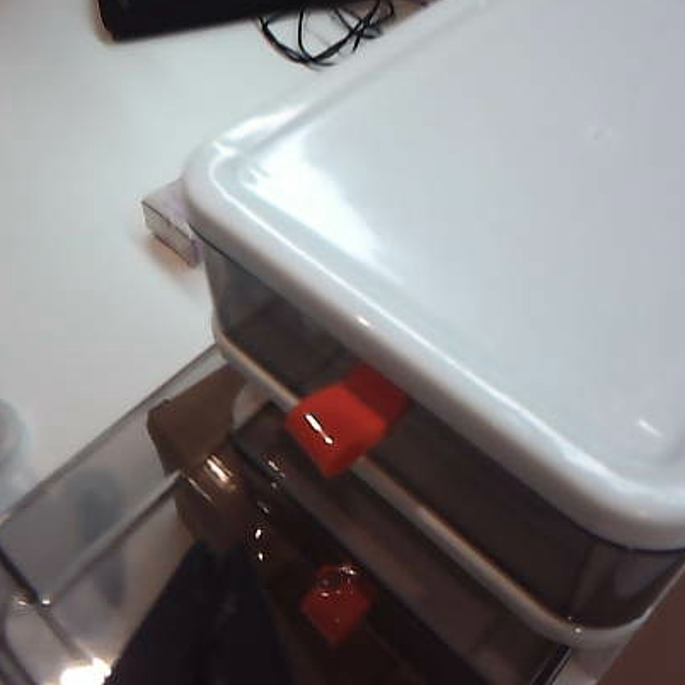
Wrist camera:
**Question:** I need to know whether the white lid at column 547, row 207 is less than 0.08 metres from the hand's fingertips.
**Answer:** No.

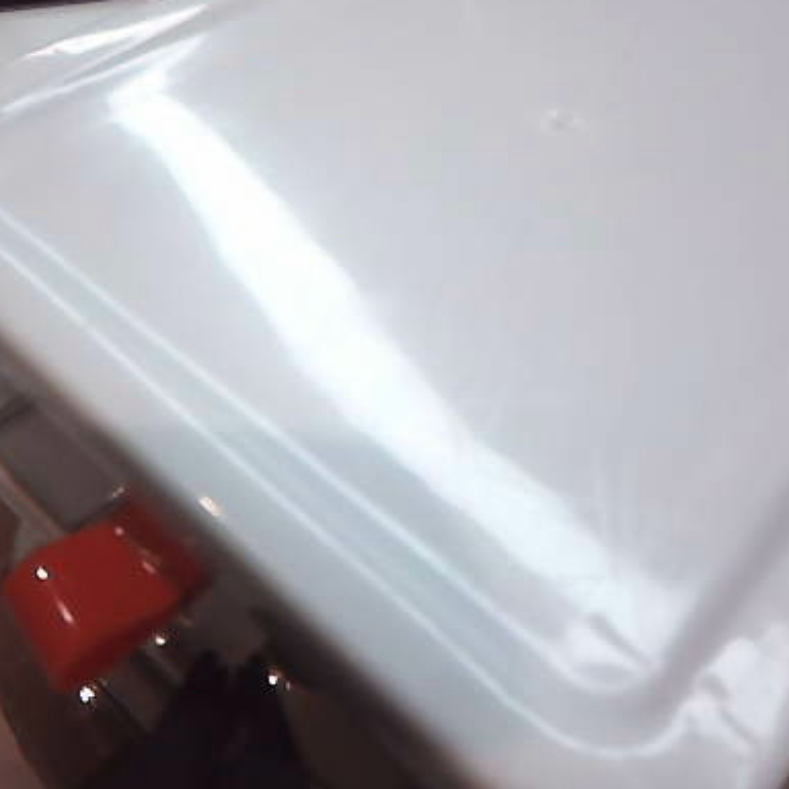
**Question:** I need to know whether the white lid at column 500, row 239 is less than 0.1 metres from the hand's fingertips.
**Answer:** Yes.

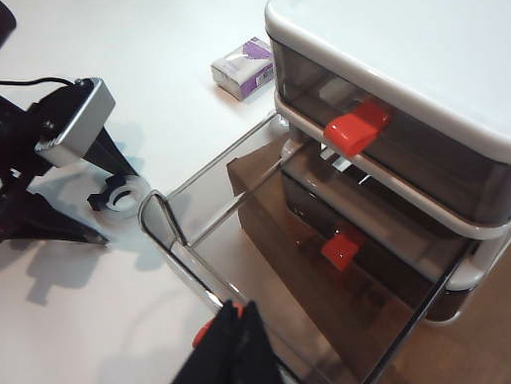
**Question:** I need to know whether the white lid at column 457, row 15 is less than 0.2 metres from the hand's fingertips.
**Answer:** Yes.

